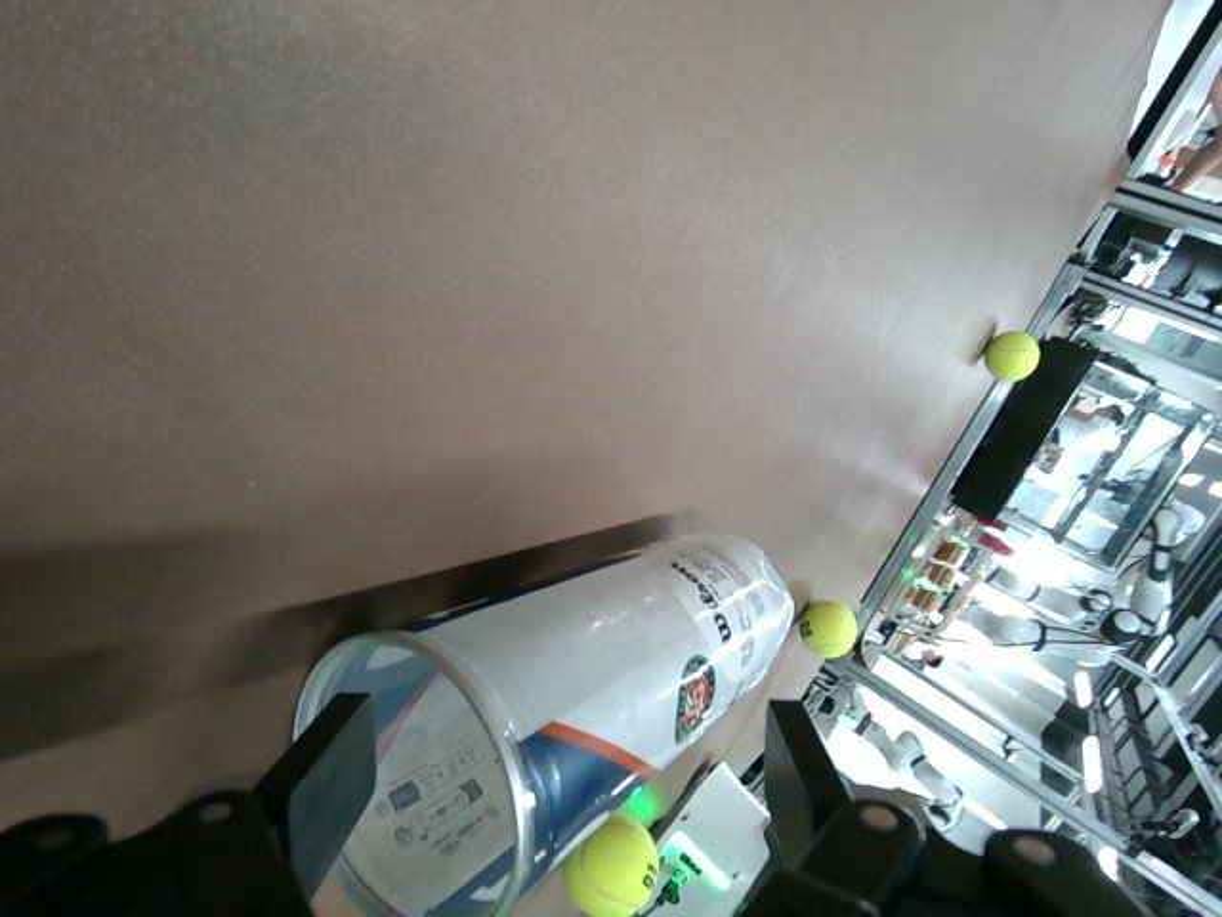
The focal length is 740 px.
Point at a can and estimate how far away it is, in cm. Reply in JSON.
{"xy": [531, 705], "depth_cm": 17.4}
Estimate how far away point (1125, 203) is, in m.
1.236
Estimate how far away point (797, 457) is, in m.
0.476
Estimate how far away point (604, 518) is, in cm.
28.5
